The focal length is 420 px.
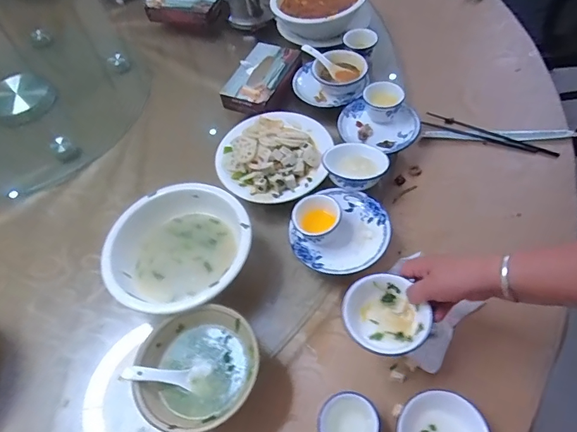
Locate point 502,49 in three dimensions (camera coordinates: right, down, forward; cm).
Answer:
(52.0, -40.6, 99.8)

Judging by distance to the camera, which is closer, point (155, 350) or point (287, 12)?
point (155, 350)

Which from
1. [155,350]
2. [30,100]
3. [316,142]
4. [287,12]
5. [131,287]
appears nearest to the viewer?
[155,350]

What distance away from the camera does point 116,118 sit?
50.58 inches

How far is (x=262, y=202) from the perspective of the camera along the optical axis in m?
0.737

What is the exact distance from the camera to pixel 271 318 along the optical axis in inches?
26.07

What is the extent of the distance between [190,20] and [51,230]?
0.594 metres

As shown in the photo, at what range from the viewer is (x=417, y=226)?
0.738 meters

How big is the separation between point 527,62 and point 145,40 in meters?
0.941

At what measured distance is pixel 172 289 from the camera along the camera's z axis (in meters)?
0.660

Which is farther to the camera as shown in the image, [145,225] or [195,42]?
[195,42]

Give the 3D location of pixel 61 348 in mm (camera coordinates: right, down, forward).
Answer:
(-355, 209, 687)

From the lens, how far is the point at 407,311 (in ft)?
1.808

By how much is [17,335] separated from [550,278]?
0.779m

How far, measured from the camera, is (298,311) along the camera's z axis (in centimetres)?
67.2

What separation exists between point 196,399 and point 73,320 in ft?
0.968

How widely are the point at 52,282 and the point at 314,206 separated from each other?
48.7 centimetres

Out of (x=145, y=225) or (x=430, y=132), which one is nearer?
(x=145, y=225)

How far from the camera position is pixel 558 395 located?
1.200 metres

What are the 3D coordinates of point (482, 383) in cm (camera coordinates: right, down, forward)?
(27.3, 23.7, 57.9)

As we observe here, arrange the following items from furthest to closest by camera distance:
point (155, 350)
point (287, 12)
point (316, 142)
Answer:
point (287, 12) > point (316, 142) > point (155, 350)

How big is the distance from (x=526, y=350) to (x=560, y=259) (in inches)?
9.46

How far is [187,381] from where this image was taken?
0.566 m
